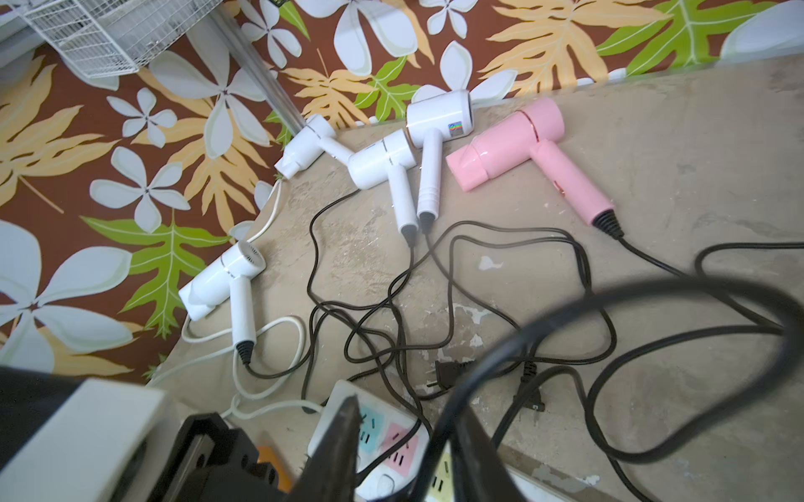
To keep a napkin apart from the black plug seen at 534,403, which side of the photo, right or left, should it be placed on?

left

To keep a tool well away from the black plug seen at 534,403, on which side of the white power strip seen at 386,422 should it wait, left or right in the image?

left

